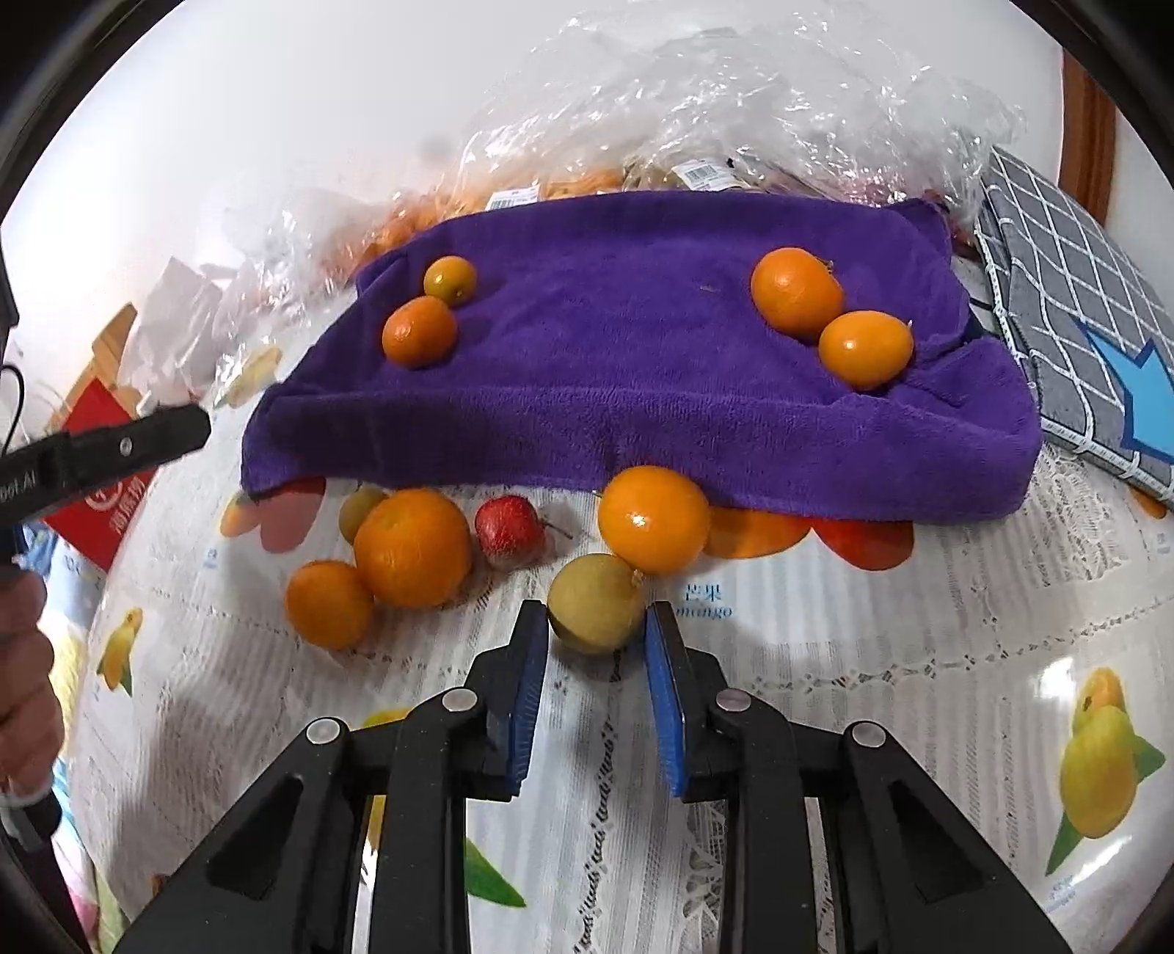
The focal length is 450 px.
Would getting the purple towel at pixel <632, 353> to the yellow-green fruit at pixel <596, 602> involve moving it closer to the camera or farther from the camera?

Closer

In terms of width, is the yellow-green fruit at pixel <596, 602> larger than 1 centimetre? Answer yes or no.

Yes

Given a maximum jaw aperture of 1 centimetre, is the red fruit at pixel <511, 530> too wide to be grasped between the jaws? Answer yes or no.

Yes

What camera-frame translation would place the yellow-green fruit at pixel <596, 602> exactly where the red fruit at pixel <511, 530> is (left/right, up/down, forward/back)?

Left by 2.6 centimetres, up by 1.7 centimetres and forward by 2.3 centimetres

